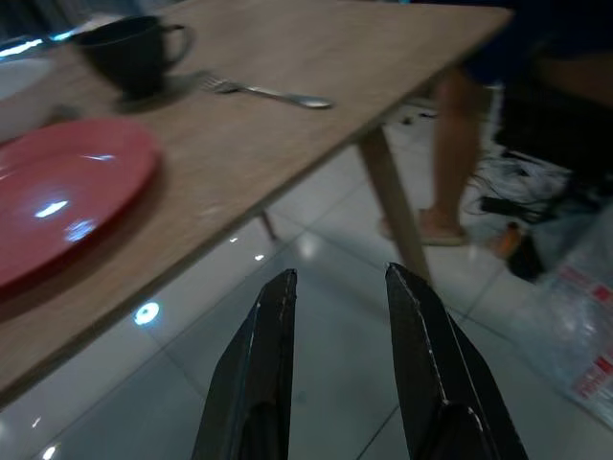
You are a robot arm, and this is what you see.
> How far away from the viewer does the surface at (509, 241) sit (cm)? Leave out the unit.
108.2
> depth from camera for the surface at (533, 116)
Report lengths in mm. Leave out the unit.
846
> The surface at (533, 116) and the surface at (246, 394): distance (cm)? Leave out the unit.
96.3
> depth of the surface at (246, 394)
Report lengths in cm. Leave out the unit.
6.6
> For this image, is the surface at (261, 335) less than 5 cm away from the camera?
Nope.
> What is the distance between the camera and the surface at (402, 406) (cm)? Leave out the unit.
8.4
